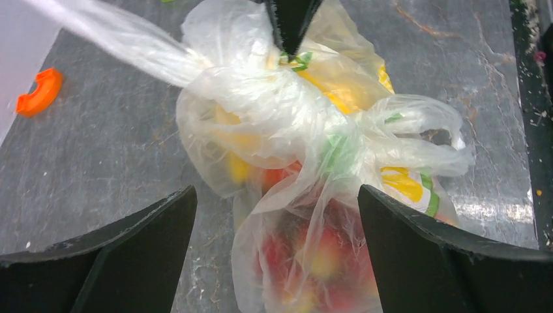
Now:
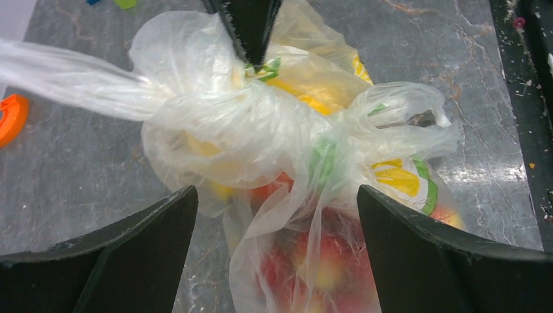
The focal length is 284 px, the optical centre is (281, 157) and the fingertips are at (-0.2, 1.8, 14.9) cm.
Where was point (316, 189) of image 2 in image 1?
[322, 177]
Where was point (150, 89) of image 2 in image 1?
[194, 61]
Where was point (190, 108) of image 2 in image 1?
[225, 78]
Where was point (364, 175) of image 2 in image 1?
[370, 174]
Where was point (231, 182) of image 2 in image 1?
[247, 155]
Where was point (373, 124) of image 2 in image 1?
[388, 129]
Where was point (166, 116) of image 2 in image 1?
[203, 83]
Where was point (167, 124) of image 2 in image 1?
[202, 92]
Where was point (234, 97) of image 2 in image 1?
[266, 76]
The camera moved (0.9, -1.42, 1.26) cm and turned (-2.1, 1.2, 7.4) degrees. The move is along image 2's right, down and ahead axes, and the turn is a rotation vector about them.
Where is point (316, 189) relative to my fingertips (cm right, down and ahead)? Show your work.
Match in image 1: (322, 177)
Lens distortion: small
Without the rotation = (322, 177) rotated by (2.1, -1.2, -7.4) degrees = (317, 162)
Parallax in y = 162 - 189 = -27 px
Pixels from centre = 162 - 157 = 5 px
Depth = (focal length * move down - pixels from centre * move ahead) / parallax = (284 * (-1.42) - 5 * 1.26) / (-27) = (-403.28 - 6.3) / (-27) = -409.58 / (-27) = 15.2 cm
Right of the camera = (x - centre x) * depth / focal length = (316 - 281) * 15.2 / 284 = 1.9 cm
Down from the camera = (y - centre y) * depth / focal length = (189 - 157) * 15.2 / 284 = 1.7 cm
From the fingertips = (right, down, depth) - fingertips = (1.9, 1.7, 15.2) - (-0.2, 1.8, 14.9) = (2.1, -0.1, 0.3) cm
Between the fingers? maybe
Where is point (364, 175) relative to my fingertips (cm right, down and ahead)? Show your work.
Match in image 1: (370, 174)
Lens distortion: small
Without the rotation = (370, 174) rotated by (2.1, -1.2, -7.4) degrees = (364, 152)
Parallax in y = 152 - 175 = -23 px
Pixels from centre = 152 - 157 = -5 px
Depth = (focal length * move down - pixels from centre * move ahead) / parallax = (284 * (-1.42) - (-5) * 1.26) / (-23) = (-403.28 - (-6.3)) / (-23) = -396.98 / (-23) = 17.3 cm
Right of the camera = (x - centre x) * depth / focal length = (364 - 281) * 17.3 / 284 = 5.1 cm
Down from the camera = (y - centre y) * depth / focal length = (175 - 157) * 17.3 / 284 = 1.1 cm
From the fingertips = (right, down, depth) - fingertips = (5.1, 1.1, 17.3) - (-0.2, 1.8, 14.9) = (5.3, -0.7, 2.4) cm
Between the fingers? no
